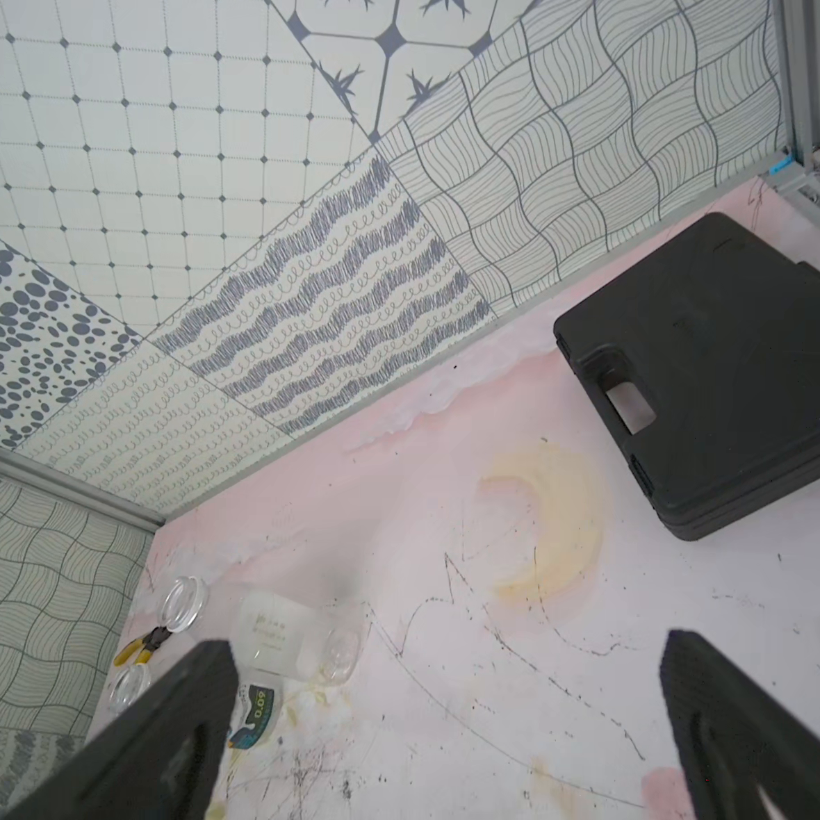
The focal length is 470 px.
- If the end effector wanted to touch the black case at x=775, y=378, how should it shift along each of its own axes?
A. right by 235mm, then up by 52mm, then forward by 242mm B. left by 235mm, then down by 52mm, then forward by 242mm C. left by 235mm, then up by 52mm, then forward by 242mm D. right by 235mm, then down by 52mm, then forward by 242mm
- D
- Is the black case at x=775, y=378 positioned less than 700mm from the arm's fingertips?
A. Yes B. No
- A
